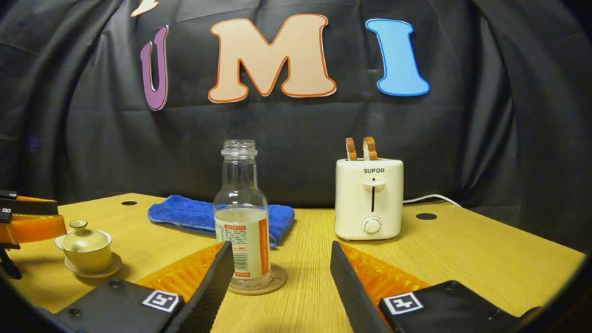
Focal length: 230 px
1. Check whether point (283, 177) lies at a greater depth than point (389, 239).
Yep.
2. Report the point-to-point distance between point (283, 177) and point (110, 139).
~75.0 cm.
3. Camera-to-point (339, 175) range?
~38.5 cm.
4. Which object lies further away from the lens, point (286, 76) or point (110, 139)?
Point (110, 139).
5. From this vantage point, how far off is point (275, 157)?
~59.8 cm.
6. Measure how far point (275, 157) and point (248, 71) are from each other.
~29.1 cm.
